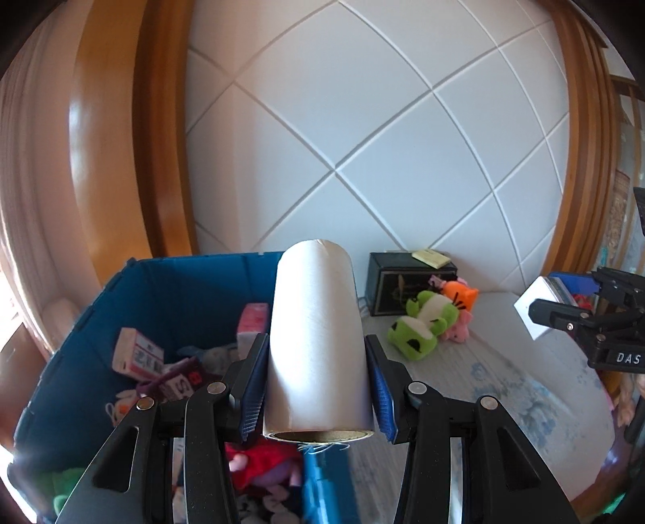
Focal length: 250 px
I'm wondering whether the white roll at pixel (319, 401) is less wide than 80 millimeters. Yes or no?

Yes.

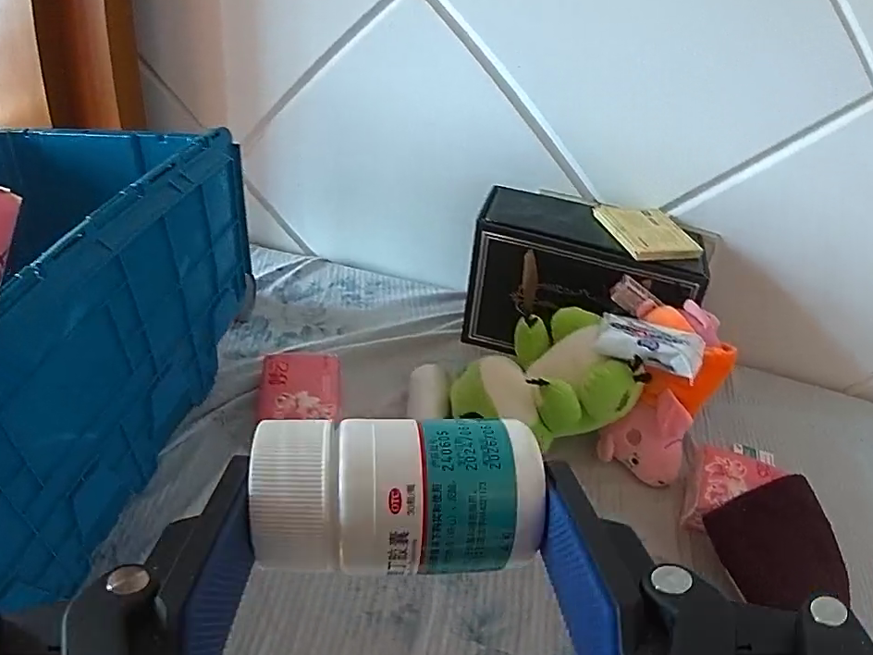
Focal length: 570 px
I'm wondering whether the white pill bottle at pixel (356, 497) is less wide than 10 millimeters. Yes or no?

No.

